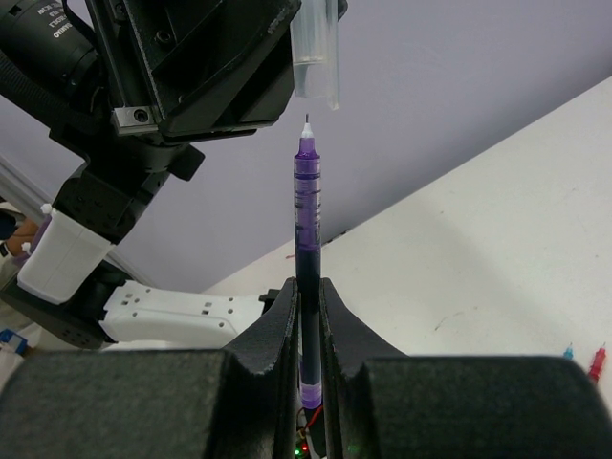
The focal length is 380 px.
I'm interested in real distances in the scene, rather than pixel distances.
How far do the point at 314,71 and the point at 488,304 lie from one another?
44.2 cm

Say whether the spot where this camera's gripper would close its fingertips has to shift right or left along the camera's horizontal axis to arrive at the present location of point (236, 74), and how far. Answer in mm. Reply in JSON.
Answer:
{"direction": "left", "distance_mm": 25}

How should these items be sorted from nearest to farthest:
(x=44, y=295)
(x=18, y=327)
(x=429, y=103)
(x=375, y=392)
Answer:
(x=375, y=392), (x=44, y=295), (x=429, y=103), (x=18, y=327)

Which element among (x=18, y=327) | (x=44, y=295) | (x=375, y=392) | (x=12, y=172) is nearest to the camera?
(x=375, y=392)

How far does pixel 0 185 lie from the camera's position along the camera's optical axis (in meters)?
0.530

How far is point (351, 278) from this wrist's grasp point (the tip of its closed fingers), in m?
0.466

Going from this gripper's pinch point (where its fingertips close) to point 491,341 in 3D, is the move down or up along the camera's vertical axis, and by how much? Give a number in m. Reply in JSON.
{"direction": "down", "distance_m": 0.107}

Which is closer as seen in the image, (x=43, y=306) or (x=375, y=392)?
(x=375, y=392)

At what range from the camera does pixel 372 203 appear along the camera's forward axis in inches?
28.67

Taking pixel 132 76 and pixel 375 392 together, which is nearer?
pixel 375 392

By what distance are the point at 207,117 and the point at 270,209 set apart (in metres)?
0.530

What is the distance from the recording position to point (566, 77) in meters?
0.688

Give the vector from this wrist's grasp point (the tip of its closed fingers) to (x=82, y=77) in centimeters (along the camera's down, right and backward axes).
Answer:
(-10.9, -13.2, -6.5)

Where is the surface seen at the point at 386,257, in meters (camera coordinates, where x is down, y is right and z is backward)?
(0.036, 0.118, -0.606)

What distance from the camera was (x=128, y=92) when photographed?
165 mm

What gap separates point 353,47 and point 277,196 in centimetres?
27.0

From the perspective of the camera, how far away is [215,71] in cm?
13.6

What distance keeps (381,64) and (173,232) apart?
0.446 m

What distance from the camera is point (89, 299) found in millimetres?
433

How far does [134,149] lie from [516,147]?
621 millimetres

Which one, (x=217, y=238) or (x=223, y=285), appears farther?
(x=223, y=285)

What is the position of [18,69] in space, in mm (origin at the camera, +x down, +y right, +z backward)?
(-94, -167, -211)

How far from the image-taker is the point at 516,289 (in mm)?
468

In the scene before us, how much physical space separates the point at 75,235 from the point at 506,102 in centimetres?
70.9

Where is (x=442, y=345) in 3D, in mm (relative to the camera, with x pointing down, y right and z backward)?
(136, 159, -462)

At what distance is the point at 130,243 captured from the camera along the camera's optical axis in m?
0.649

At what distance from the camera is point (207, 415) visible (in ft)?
0.121
